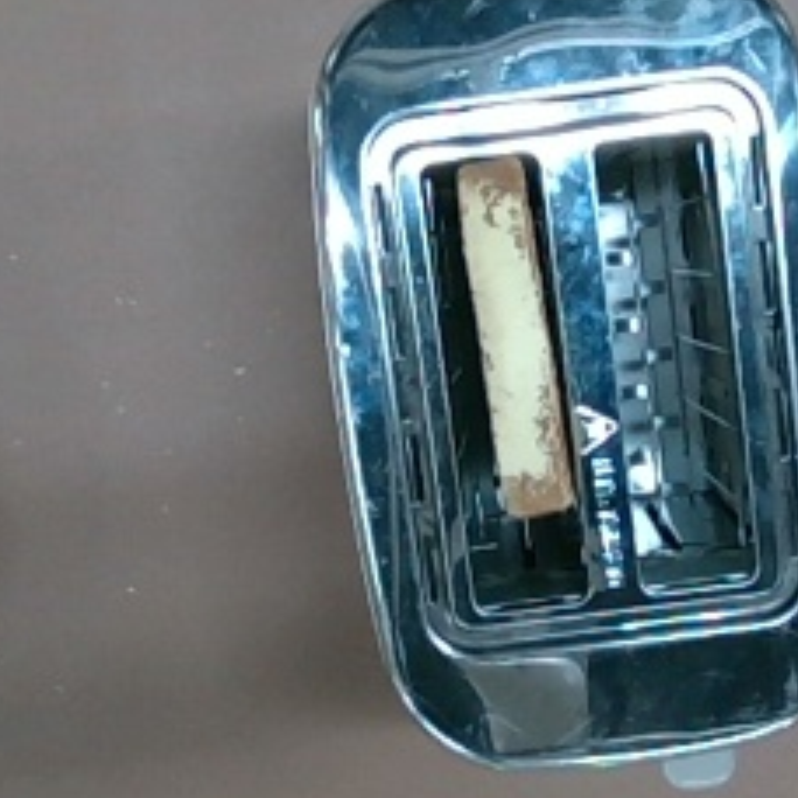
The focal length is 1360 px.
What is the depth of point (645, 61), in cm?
39.8
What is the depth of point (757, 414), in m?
0.420
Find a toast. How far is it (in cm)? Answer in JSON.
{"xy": [505, 383], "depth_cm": 41.2}
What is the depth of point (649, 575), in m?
0.434
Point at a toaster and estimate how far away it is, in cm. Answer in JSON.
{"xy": [586, 400], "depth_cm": 41.0}
